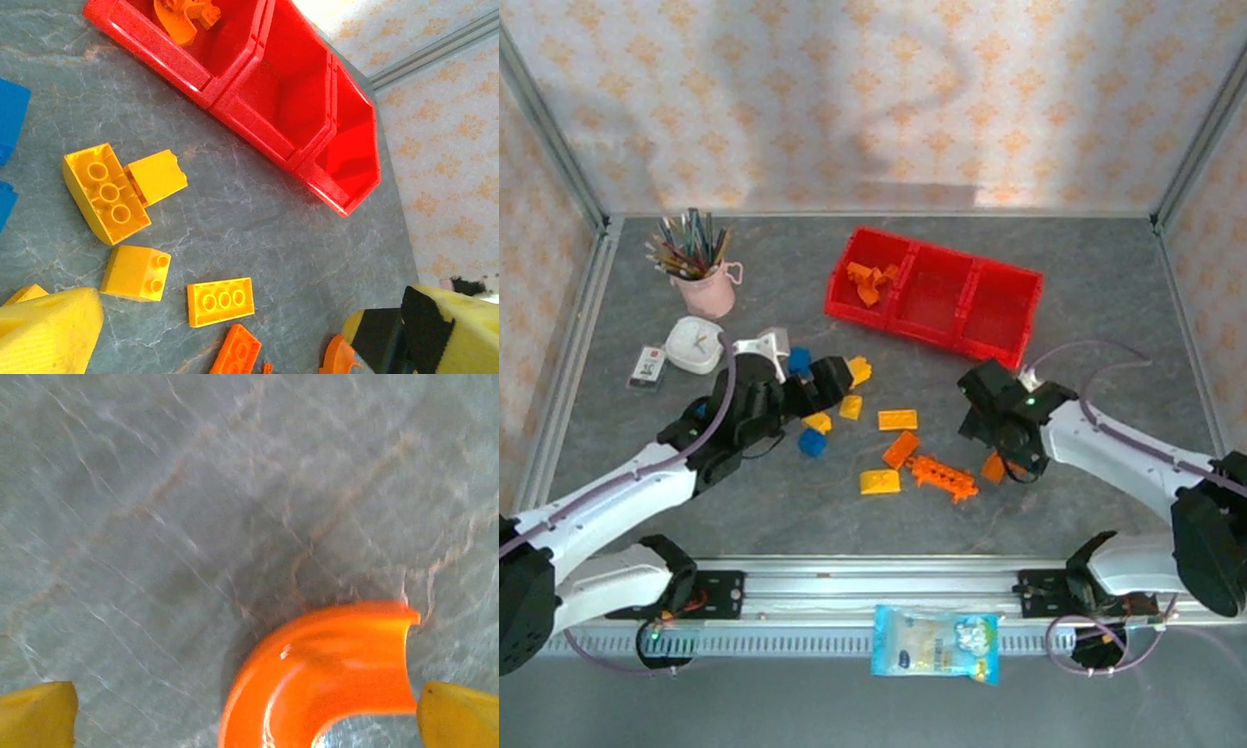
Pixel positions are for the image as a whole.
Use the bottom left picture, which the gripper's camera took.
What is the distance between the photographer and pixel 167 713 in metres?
0.14

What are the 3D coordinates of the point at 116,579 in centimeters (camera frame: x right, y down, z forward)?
(-4.9, 0.7, 13.5)

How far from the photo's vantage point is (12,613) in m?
0.14

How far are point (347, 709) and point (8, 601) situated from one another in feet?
0.42

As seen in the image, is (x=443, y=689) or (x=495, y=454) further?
(x=495, y=454)

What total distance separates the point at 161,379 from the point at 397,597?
4.35 inches

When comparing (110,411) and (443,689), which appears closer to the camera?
(443,689)

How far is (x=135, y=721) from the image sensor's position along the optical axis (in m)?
0.14

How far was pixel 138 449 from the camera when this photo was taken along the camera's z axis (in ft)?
0.42

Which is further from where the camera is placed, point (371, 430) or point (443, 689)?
point (371, 430)

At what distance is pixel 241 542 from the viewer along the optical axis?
130 millimetres

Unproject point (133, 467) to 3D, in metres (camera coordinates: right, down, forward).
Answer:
(-0.041, -0.033, 0.130)

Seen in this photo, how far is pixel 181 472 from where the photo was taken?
12.9cm

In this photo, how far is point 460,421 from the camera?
0.392ft

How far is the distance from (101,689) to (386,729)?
0.351ft

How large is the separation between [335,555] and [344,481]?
25mm

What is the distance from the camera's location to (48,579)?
0.450 feet

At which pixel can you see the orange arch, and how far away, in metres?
(320,686), 0.122 metres
